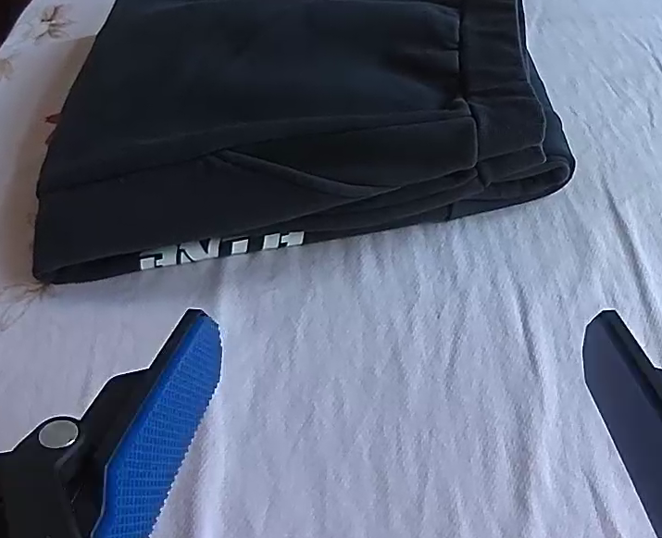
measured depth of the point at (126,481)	8 centimeters
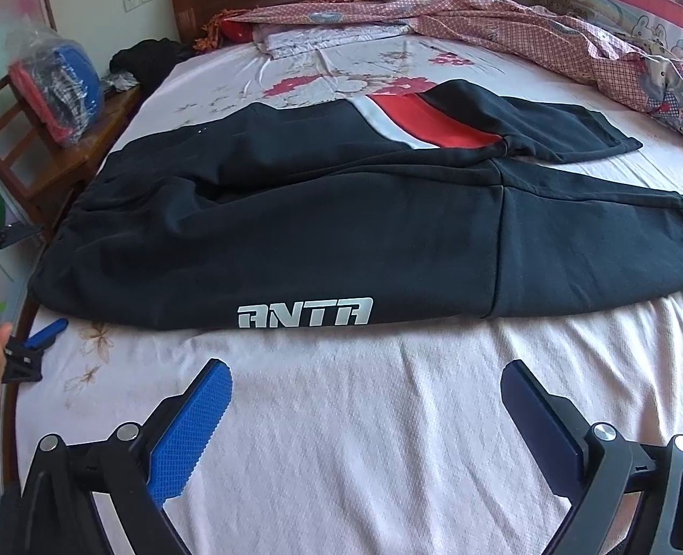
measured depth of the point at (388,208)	27 centimeters
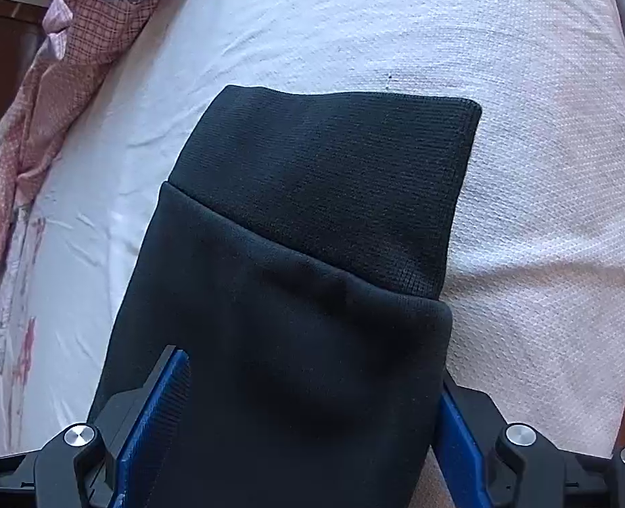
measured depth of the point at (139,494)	7 centimeters
